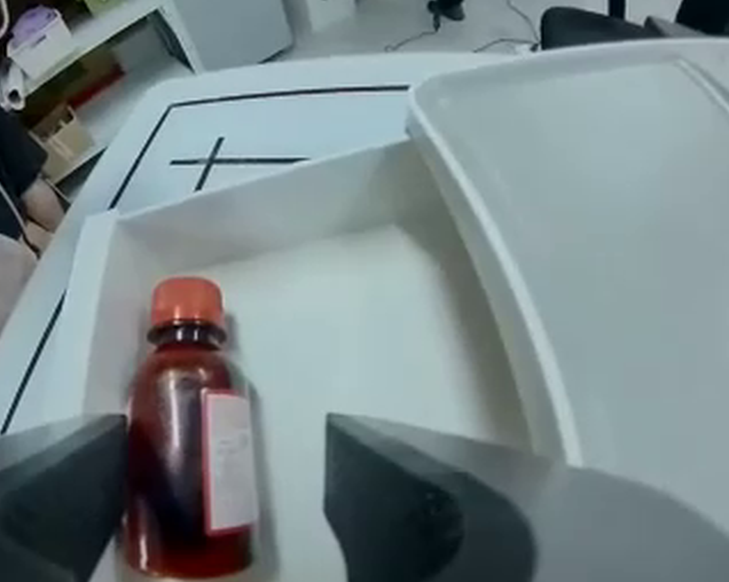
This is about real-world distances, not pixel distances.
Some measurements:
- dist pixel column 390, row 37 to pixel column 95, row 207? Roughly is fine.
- 1914 millimetres
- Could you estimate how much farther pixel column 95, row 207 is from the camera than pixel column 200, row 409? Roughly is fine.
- 108 millimetres
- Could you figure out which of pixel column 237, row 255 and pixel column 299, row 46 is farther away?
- pixel column 299, row 46
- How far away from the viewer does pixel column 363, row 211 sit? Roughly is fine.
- 158 millimetres
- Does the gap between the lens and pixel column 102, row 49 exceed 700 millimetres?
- yes
